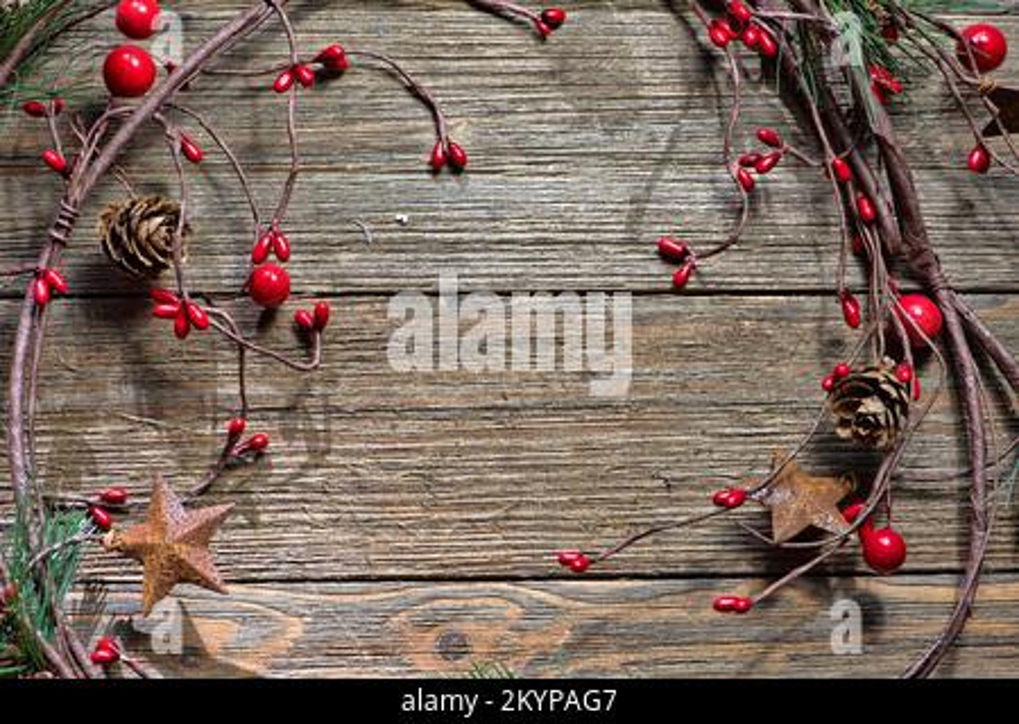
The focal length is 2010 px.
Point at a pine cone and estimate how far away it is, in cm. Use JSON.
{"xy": [141, 234], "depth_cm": 67.3}
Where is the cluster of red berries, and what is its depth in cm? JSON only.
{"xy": [306, 71], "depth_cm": 70.1}
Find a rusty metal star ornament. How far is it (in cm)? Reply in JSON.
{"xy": [173, 546], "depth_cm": 66.7}
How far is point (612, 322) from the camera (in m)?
0.71
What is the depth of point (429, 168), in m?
0.71
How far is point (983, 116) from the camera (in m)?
0.72
